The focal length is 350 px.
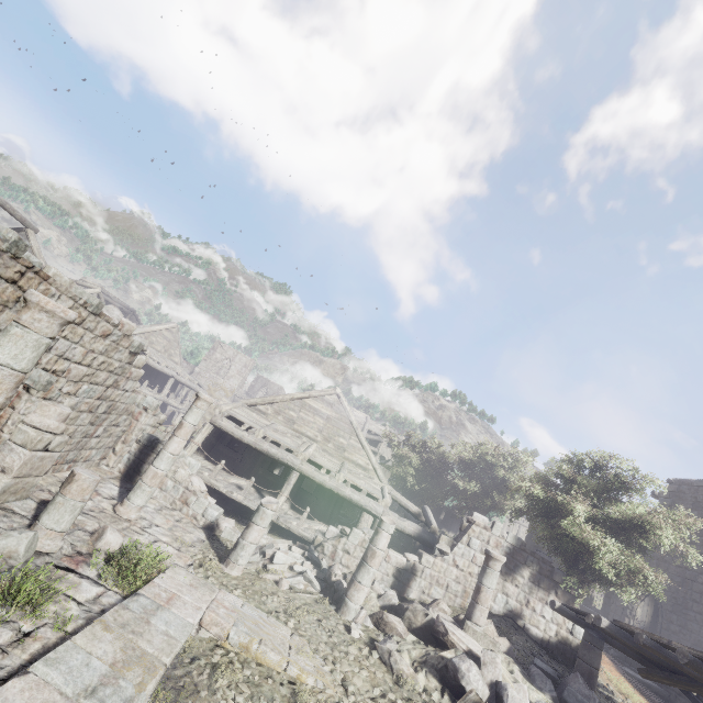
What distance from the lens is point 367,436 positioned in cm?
3778

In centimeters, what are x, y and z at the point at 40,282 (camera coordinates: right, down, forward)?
(-627, -138, 708)

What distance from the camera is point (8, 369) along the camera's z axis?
4.37 metres

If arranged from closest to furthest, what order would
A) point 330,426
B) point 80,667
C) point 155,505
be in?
point 80,667 → point 155,505 → point 330,426

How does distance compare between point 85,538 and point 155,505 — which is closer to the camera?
point 85,538

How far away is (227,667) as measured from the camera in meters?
6.38

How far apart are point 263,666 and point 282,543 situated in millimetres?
5921

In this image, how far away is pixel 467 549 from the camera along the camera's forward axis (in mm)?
13094

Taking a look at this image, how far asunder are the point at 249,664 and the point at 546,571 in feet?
37.6

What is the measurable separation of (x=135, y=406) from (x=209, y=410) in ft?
115

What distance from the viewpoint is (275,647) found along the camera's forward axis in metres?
7.09

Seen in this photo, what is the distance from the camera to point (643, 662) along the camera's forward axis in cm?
1084

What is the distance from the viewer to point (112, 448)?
1255 cm

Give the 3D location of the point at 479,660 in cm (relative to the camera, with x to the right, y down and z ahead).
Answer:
(320, 774, 880)

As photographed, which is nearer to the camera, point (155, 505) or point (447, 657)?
point (447, 657)

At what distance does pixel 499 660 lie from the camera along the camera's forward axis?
853 centimetres

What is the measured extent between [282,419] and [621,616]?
20676mm

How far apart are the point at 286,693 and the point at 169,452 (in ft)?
22.4

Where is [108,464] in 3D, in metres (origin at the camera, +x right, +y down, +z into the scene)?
(-8.62, 3.99, 12.45)

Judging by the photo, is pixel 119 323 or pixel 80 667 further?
pixel 119 323

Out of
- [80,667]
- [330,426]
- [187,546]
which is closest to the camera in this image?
[80,667]

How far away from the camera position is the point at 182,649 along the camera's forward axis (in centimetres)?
634

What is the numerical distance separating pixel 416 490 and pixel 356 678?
2317cm
